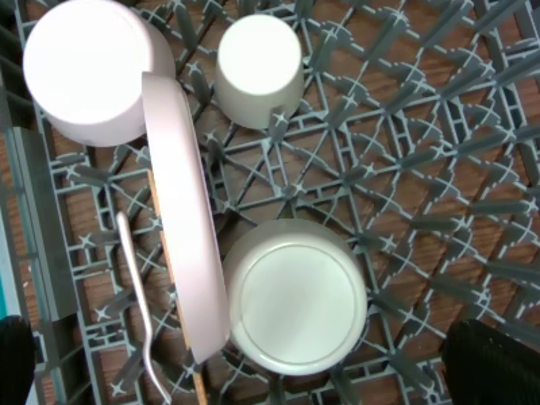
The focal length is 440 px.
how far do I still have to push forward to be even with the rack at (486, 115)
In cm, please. 29.3 cm
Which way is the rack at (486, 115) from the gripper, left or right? right
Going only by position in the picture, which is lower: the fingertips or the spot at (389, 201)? the fingertips
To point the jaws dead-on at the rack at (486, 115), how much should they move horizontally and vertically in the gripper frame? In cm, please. right 21.0 cm / down 3.3 cm
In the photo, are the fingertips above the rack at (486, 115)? no
